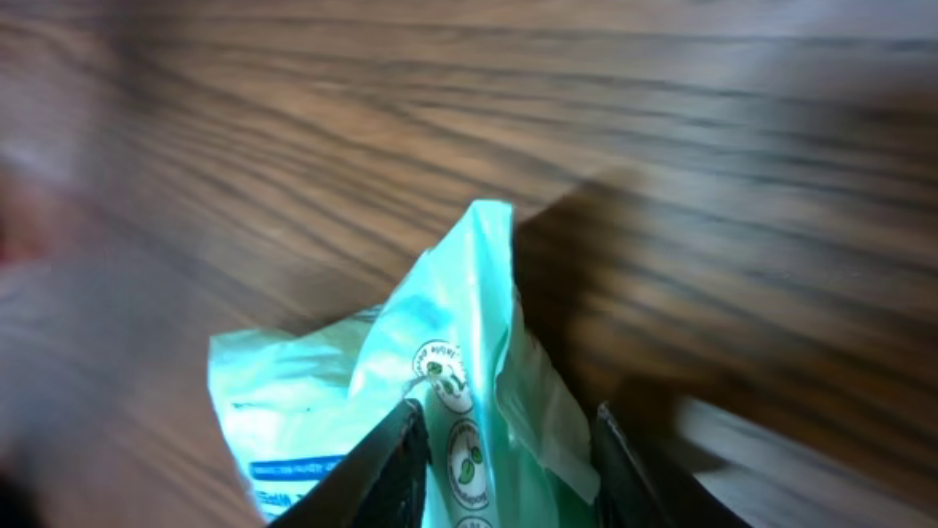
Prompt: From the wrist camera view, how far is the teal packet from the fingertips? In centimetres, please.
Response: About 1.9 centimeters.

